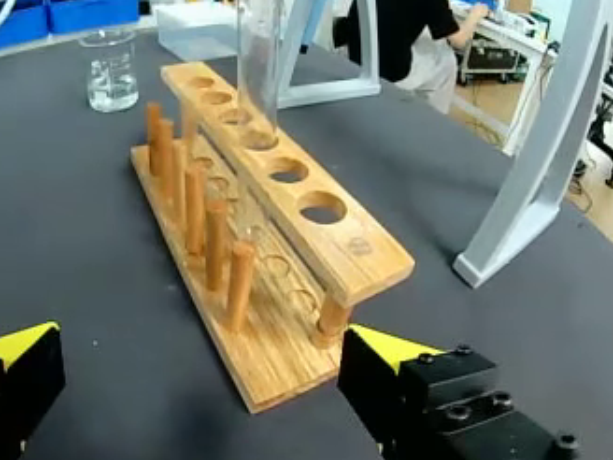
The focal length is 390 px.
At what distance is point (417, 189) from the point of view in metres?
0.347

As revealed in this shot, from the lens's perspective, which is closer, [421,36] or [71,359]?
[71,359]

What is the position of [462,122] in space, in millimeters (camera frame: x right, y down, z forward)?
(1057, -658, 2392)

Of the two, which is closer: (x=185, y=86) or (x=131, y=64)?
(x=185, y=86)

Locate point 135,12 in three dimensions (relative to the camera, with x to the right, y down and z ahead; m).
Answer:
(-0.722, -0.979, 1.447)

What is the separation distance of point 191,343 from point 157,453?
6.6 cm

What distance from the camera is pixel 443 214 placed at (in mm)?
325

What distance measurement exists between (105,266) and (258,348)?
0.382 feet

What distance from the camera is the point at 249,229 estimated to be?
0.255 meters

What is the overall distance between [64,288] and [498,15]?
2.014 metres

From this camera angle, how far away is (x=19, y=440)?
6.1 centimetres

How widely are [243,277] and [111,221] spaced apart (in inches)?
5.73

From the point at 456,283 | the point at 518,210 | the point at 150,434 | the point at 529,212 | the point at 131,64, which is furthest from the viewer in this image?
the point at 131,64

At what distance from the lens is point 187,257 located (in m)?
0.231

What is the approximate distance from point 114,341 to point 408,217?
0.233 m

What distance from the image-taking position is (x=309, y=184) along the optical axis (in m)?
0.183

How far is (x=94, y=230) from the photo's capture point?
0.820 ft

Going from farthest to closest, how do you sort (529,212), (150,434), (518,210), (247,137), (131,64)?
(131,64) > (529,212) > (518,210) > (247,137) > (150,434)

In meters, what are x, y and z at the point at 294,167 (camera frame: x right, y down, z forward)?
(-0.006, -0.031, 0.196)

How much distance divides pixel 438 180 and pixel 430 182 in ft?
0.033

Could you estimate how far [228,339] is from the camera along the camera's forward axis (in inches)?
7.68

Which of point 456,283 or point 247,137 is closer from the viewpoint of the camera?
point 247,137

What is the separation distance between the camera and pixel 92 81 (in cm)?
35.8
